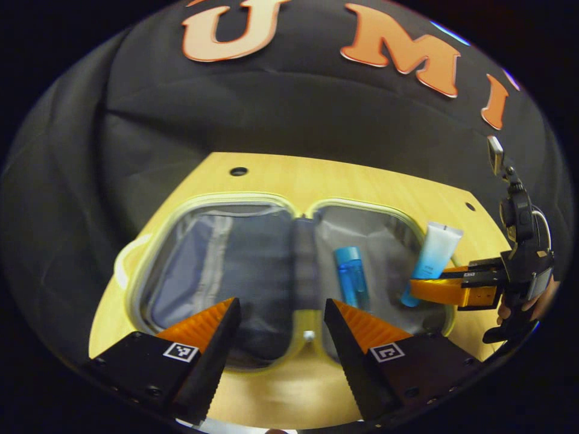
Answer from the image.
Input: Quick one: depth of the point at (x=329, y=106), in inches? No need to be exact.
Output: about 18in
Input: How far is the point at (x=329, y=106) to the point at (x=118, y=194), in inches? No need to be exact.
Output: about 35in
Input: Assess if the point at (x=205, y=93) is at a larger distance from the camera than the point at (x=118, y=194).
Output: no
